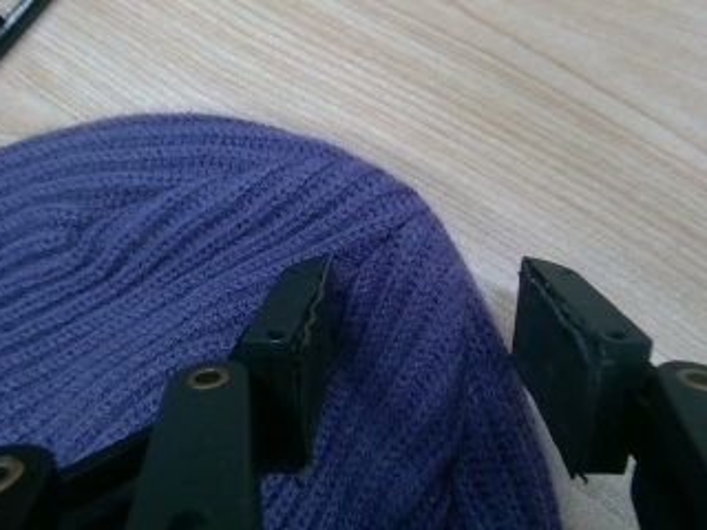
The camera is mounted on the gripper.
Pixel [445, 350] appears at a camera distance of 9.5 centimetres.
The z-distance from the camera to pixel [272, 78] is 14.2 centimetres.
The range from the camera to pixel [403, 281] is 9.9 centimetres.
